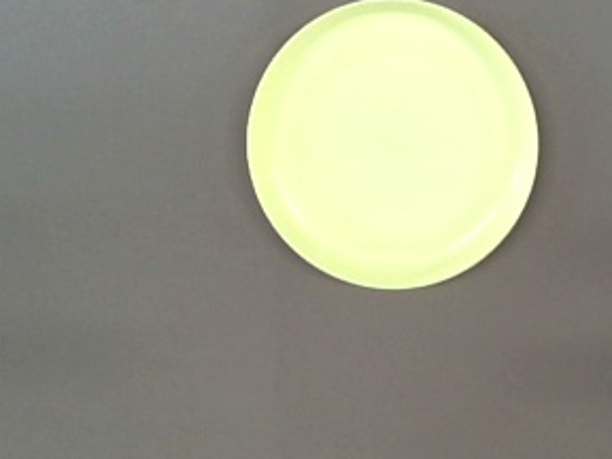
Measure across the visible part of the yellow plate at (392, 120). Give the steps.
True size ≈ 18.5 cm
Edges: (247, 143), (536, 143)
Size in the image = 536 − 247 = 289 px
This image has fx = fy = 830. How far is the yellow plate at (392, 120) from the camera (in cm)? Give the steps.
Depth = focal length × true size ÷ size in the image = 830 × 18.5 ÷ 289 = 53.1 cm
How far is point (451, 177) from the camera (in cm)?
54.0
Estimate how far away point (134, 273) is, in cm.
56.6
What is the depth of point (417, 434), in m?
0.595
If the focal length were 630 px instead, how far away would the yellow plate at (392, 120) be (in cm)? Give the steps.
Depth = focal length × true size ÷ size in the image = 630 × 18.5 ÷ 289 = 40.3 cm
